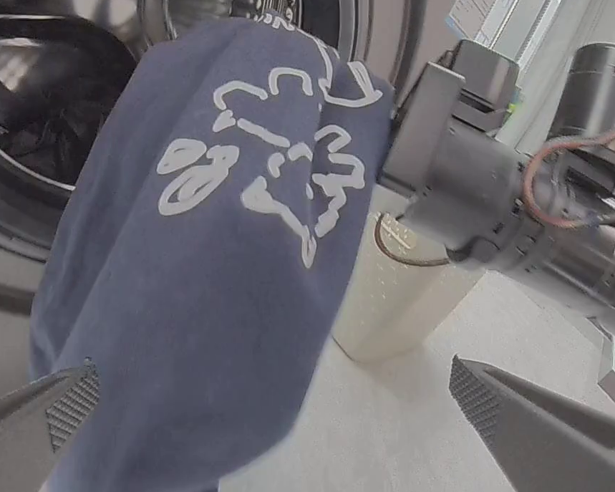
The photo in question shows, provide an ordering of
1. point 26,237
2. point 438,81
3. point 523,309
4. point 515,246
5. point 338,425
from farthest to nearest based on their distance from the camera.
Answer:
1. point 523,309
2. point 338,425
3. point 26,237
4. point 515,246
5. point 438,81

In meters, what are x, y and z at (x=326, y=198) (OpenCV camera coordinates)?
(0.006, -0.015, 0.117)

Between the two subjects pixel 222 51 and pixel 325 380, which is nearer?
pixel 222 51

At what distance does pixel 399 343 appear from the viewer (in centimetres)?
86.1

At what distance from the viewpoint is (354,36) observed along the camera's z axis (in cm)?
26.0

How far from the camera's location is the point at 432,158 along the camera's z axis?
0.125 metres

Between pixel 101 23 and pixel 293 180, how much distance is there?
43.7 cm

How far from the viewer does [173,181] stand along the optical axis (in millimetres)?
106

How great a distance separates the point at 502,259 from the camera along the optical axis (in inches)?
6.13

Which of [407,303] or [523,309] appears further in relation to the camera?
[523,309]

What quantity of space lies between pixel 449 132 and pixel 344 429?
64.2cm

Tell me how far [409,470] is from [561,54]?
6.907 ft

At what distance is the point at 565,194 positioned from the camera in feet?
0.476

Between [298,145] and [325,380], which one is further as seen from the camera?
[325,380]

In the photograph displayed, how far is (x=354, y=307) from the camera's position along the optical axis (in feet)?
2.619

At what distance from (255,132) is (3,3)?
0.444 m

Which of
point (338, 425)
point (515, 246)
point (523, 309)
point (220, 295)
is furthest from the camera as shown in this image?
point (523, 309)

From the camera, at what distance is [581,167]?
0.473 feet

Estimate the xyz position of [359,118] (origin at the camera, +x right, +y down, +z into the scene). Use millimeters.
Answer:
(19, -44, 124)

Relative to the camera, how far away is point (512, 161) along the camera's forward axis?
0.143 metres

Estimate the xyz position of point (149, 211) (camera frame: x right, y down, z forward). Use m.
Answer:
(-0.047, -0.009, 0.104)

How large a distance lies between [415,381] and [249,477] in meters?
0.497
